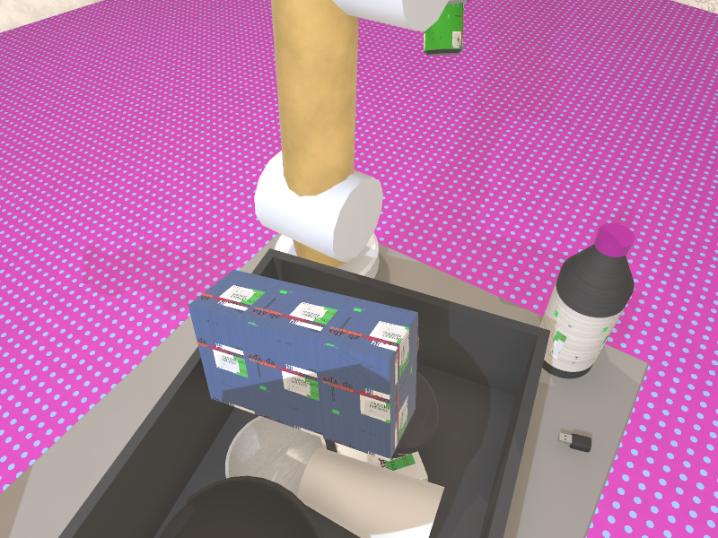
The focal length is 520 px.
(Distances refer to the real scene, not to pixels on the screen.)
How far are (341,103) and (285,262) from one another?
17.4 cm

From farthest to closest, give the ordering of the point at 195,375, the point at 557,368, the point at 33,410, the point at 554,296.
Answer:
1. the point at 33,410
2. the point at 557,368
3. the point at 554,296
4. the point at 195,375

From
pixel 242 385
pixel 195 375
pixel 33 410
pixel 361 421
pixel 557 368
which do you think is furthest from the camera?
pixel 33 410

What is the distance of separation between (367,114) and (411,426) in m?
1.775

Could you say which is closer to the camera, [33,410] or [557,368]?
[557,368]

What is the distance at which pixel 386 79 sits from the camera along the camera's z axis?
225.2cm

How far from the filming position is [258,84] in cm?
227.8

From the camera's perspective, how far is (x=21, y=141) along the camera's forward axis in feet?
6.822

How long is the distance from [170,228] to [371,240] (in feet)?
3.919

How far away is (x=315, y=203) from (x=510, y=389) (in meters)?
0.292

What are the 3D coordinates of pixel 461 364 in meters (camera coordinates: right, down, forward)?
(0.112, 0.104, 0.563)

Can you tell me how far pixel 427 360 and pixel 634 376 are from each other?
229 millimetres

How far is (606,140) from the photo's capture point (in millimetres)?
1886

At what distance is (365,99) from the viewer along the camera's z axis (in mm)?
2150

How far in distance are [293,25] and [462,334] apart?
0.332 meters

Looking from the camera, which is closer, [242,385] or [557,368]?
[242,385]

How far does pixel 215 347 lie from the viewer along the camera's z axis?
17.03 inches

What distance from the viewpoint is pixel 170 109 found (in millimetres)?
2178

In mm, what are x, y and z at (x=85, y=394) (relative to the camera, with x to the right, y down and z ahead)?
(-688, 315, 1307)

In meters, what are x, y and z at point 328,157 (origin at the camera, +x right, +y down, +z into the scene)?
(-0.032, -0.117, 0.544)

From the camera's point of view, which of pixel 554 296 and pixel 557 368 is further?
pixel 557 368

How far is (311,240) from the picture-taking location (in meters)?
0.592

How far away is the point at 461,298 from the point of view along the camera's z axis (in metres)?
0.661
